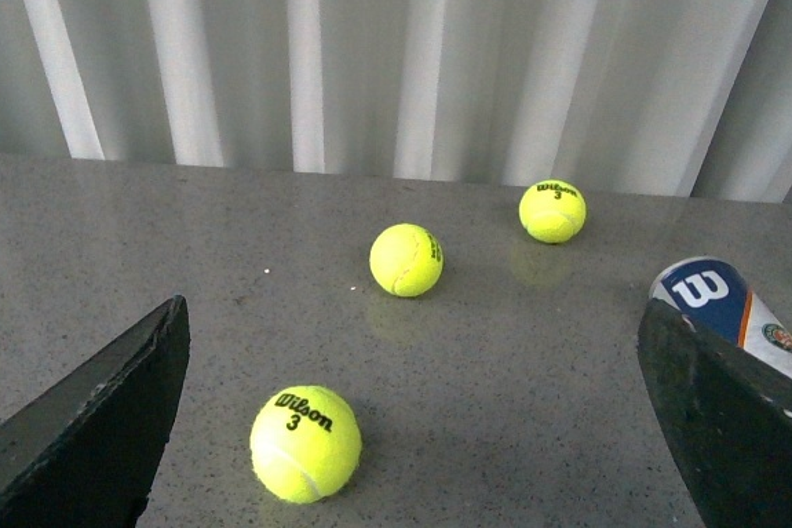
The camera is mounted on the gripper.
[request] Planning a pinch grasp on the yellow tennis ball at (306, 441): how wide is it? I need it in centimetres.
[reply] Around 6.8 cm, I'd say.
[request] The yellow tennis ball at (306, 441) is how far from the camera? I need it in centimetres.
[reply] Around 32.3 cm.
